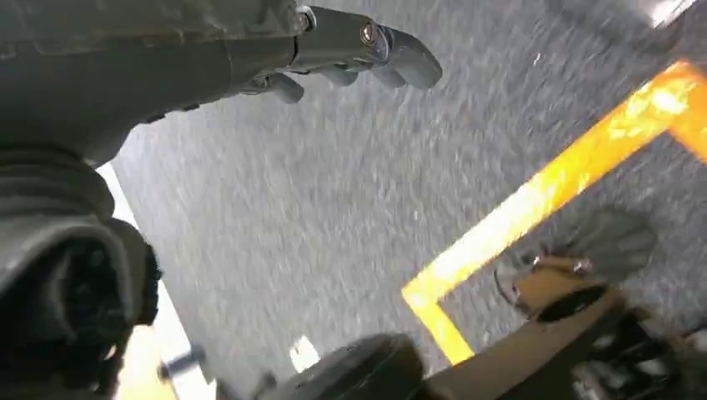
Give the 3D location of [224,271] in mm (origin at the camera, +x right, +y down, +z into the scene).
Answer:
(-474, 245, 1254)

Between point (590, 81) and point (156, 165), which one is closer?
point (590, 81)

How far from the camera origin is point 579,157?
1.691 feet

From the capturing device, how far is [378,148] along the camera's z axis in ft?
2.441

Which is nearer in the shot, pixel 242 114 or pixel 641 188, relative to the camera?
pixel 641 188

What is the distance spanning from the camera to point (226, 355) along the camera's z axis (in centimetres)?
135.1

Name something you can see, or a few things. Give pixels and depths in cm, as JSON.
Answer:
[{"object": "grey carpet", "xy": [317, 208], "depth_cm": 90.0}]

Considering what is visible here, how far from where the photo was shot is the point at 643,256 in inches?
18.91

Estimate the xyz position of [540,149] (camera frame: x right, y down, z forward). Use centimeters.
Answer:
(27.9, -8.0, 54.6)

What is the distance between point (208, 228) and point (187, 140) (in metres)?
0.326

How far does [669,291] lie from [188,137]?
1344mm

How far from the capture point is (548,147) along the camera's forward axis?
53.9 centimetres

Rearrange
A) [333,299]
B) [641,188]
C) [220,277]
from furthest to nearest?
[220,277], [333,299], [641,188]

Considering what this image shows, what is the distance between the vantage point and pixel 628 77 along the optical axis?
1.527 ft

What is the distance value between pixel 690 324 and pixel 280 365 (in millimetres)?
1026

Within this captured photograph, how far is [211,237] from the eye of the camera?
1.275 m

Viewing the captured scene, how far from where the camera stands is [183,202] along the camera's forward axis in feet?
4.499

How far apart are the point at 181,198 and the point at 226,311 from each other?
1.536ft
